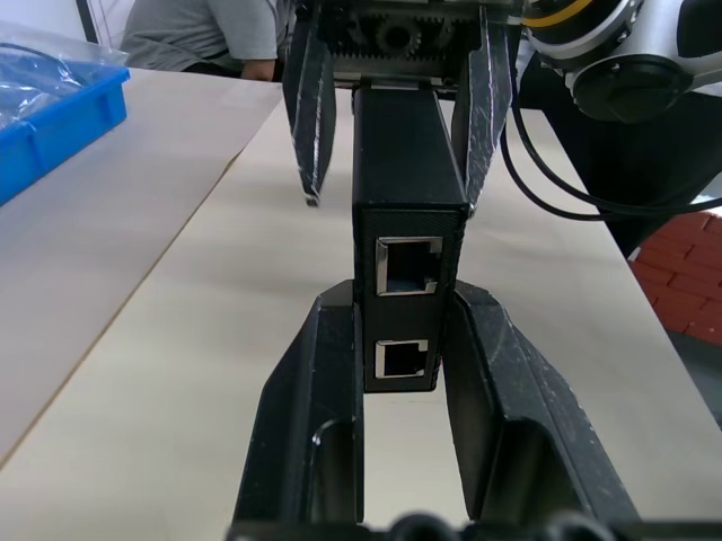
Which is closer to the camera if you compare the surface at (618, 69) and the surface at (439, 310)?
Answer:
The surface at (439, 310).
Estimate the distance between the camera and the surface at (238, 196). (in inches)
Answer:
16.6 inches.
Range to the surface at (56, 175) in inches?
Answer:
17.0 inches.
Of the surface at (477, 326) and the surface at (486, 76), which lies nearer to the camera?
Answer:
The surface at (477, 326).
Estimate depth: the surface at (433, 115). (in inches)
Answer:
3.7 inches.
